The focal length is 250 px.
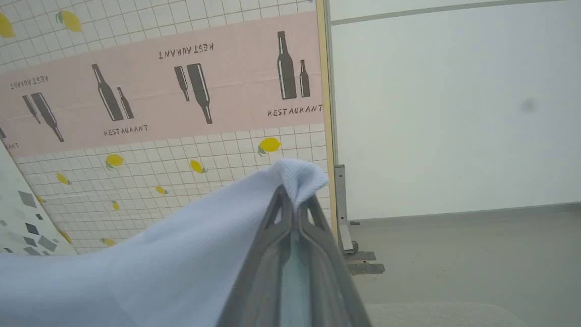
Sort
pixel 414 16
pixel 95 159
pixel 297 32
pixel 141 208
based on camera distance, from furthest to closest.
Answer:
pixel 141 208 > pixel 95 159 > pixel 414 16 > pixel 297 32

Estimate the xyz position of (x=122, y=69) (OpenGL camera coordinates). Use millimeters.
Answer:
(-488, 273, -707)

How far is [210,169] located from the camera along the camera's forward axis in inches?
32.69

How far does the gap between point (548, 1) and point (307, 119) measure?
79.1 cm

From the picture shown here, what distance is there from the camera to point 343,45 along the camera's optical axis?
80.2 centimetres

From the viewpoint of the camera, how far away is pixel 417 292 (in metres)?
0.782

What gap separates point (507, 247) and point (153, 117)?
130.7 centimetres

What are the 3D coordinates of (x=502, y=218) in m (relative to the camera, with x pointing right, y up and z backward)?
(0.887, -0.228, -1.028)

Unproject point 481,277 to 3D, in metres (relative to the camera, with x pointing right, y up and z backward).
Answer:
(0.623, -0.373, -0.796)

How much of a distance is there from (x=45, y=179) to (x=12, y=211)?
314mm

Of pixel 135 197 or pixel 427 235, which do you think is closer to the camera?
pixel 135 197

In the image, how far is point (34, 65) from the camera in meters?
0.717

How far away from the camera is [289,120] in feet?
2.412

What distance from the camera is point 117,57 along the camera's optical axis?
0.694m

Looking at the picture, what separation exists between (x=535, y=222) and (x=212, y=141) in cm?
129.0

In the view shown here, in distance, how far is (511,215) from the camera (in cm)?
102.2

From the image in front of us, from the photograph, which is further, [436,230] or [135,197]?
[436,230]

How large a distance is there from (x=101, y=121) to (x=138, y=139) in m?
0.129

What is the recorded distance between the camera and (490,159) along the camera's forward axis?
0.925 meters

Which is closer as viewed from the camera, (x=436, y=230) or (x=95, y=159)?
(x=95, y=159)

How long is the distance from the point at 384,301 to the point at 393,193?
0.420 meters

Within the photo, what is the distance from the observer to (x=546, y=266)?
0.792m

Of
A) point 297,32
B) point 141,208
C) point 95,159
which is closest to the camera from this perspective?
point 297,32
